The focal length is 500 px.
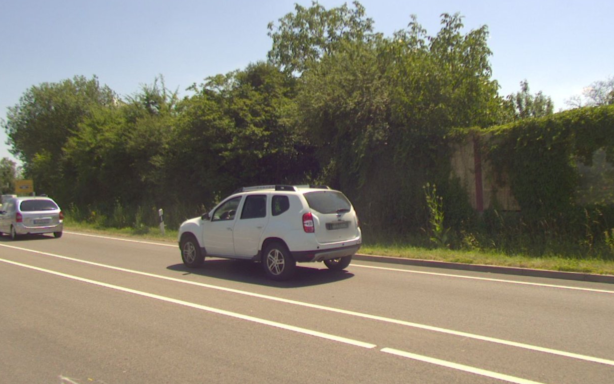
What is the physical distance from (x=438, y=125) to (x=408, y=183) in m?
2.33

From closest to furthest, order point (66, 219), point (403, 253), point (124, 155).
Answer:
point (403, 253) < point (66, 219) < point (124, 155)

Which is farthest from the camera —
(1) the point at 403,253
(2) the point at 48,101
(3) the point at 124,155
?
(2) the point at 48,101

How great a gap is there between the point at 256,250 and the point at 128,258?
4623mm

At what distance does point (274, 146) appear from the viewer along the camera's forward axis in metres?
21.8

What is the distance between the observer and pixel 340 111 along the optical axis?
654 inches

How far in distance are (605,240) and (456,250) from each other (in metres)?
3.02

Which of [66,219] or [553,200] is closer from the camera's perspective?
[553,200]

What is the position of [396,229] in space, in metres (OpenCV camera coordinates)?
(1.38, 0.57, 7.75)

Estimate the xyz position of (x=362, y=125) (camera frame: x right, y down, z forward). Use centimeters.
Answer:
(174, -205, 1577)

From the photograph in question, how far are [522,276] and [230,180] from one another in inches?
595

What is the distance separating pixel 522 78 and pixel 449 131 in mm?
2979

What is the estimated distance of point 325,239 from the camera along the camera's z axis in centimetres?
790

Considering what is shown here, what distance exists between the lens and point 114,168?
31611 mm

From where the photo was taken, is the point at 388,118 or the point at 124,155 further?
the point at 124,155

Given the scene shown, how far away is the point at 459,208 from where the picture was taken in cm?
1327

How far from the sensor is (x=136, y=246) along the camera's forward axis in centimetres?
1532

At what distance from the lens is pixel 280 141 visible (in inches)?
870

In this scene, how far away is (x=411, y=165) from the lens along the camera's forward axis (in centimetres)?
1423

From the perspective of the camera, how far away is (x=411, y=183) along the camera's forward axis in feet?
46.6

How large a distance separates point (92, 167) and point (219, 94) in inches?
671

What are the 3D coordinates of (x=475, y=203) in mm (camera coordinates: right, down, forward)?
(4426, 301, 13102)

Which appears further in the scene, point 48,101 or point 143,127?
point 48,101
